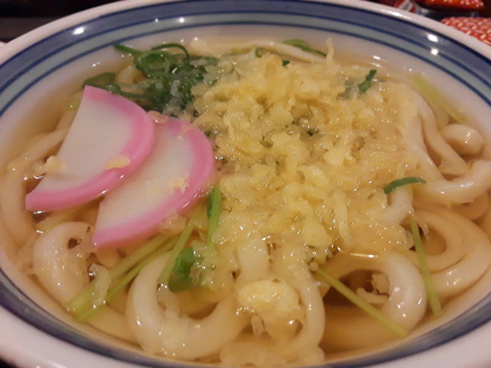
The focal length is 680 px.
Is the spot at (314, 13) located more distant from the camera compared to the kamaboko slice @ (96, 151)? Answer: yes
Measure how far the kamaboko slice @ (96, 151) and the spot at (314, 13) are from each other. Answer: A straight line from the kamaboko slice @ (96, 151) to the spot at (314, 13) would be 13.2 cm long.
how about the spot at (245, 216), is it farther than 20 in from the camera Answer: no
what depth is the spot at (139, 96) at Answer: In this image, the depth of the spot at (139, 96) is roughly 28.7 cm.
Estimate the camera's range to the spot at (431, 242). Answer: Along the camera's viewing axis, the spot at (431, 242) is 24.8 cm out.
